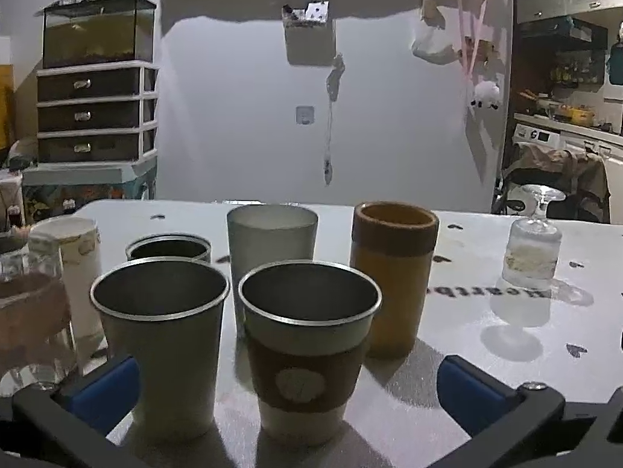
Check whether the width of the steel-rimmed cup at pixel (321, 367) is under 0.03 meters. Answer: no
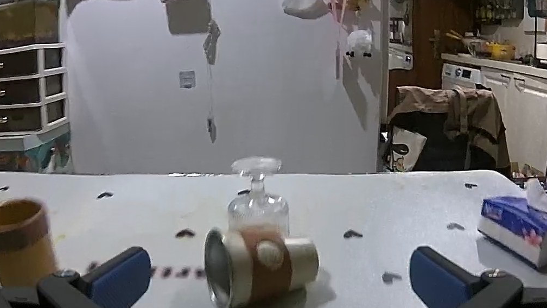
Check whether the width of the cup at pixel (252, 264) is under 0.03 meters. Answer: no
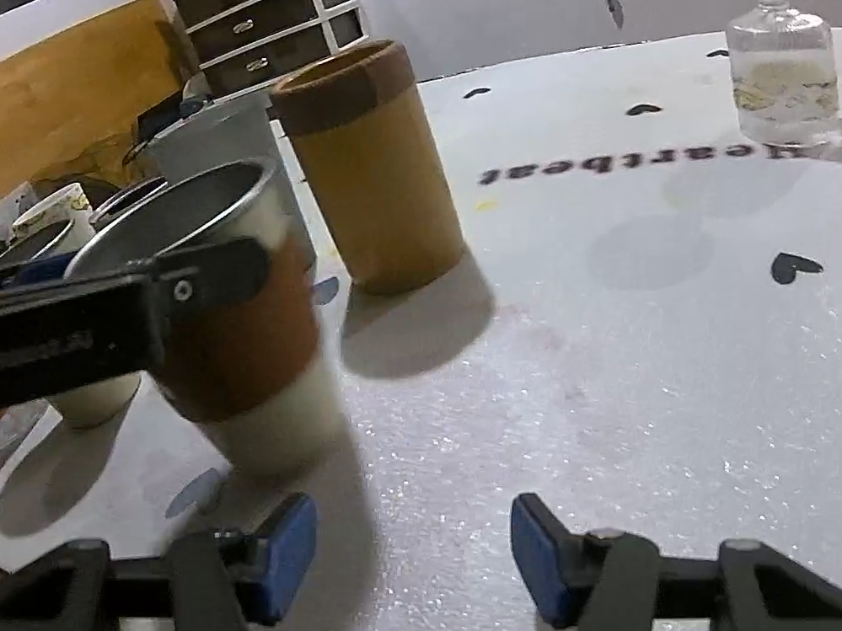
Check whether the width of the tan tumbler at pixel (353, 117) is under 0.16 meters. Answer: yes
